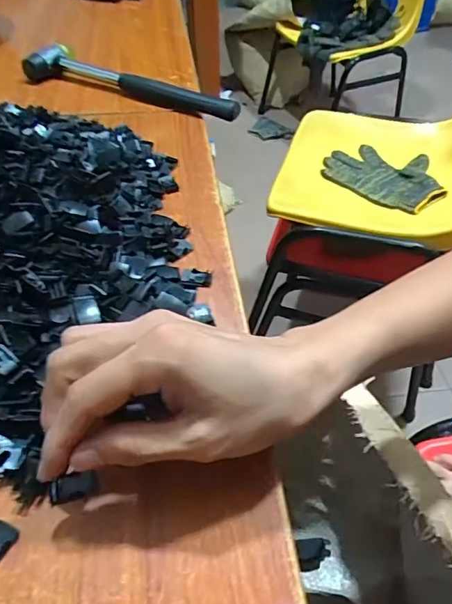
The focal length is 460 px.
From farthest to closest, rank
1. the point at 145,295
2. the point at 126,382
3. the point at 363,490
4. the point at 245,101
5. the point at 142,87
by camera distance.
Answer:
the point at 245,101
the point at 142,87
the point at 363,490
the point at 145,295
the point at 126,382

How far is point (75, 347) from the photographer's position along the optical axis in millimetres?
200

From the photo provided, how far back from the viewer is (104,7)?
68.3 centimetres

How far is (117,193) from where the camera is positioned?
0.350 m

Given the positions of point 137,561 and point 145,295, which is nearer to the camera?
point 137,561

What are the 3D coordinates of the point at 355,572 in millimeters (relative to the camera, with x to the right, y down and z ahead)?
(126, 262, 431)

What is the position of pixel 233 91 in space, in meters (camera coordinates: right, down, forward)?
(0.035, -0.837, 1.862)

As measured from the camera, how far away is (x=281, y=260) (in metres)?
0.719

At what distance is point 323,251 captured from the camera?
68.7 centimetres

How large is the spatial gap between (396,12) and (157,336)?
1665 millimetres

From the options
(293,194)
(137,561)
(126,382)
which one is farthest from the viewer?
(293,194)

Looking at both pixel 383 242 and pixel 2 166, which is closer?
pixel 2 166

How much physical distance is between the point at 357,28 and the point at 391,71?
189 mm

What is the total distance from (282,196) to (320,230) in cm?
8.4

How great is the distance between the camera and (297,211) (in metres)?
0.670

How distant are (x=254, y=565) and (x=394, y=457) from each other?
0.519 feet

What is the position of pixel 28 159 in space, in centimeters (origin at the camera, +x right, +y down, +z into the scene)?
(-14.2, -10.3, 34.4)

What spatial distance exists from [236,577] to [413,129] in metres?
0.825

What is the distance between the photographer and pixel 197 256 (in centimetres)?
32.6

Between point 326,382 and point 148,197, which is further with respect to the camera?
point 148,197

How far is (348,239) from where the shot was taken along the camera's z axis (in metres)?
0.659

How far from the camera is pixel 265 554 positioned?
0.199 m

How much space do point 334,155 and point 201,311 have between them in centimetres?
60.0
